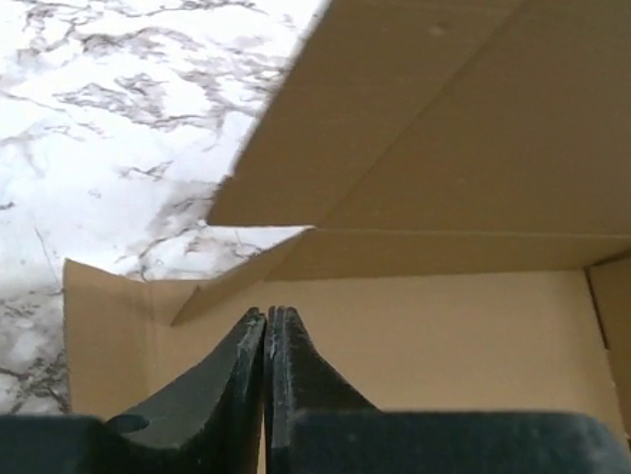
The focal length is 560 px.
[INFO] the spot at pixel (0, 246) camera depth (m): 0.261
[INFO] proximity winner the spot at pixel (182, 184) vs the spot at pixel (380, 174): spot at pixel (380, 174)
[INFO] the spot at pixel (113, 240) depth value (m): 0.293
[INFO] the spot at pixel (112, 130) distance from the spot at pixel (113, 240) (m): 0.072
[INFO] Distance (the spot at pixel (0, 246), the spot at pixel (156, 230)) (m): 0.079
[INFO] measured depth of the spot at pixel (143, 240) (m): 0.303
